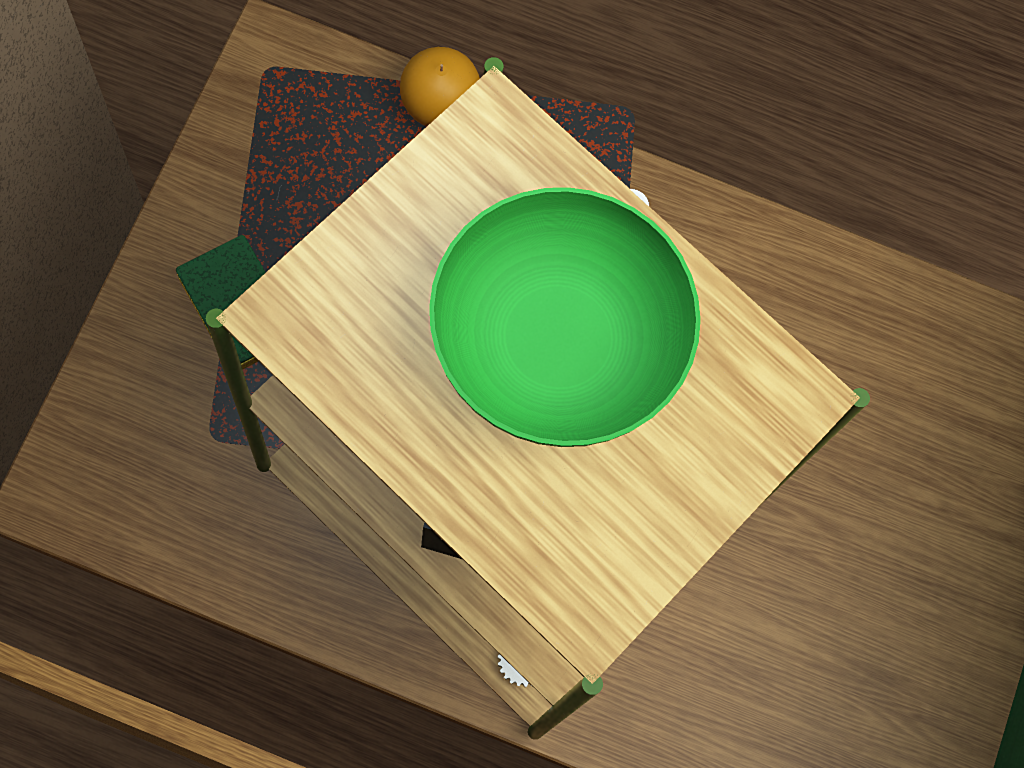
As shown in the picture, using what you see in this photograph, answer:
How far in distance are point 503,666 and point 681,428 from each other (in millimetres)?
430

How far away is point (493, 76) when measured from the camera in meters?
1.124

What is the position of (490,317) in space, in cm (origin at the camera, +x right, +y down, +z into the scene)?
(-1.4, -4.4, 106.9)

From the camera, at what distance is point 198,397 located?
58.12 inches

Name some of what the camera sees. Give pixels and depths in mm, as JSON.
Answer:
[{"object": "bowl", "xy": [564, 317], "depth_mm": 1074}]

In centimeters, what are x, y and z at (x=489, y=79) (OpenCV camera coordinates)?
(-1.6, -21.3, 112.3)

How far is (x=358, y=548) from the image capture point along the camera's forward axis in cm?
144.2

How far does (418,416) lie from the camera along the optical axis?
1.051 meters

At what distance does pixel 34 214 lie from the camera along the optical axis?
1.960 m

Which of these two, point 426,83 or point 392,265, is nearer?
point 392,265

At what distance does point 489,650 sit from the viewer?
4.675ft

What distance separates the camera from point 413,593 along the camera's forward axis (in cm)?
143.4

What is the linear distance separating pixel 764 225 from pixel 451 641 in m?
0.507

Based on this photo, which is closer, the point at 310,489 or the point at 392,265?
the point at 392,265

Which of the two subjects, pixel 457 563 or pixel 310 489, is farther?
pixel 310 489

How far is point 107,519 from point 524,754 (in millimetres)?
933

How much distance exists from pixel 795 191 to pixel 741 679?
1191 mm

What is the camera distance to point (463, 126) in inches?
43.78
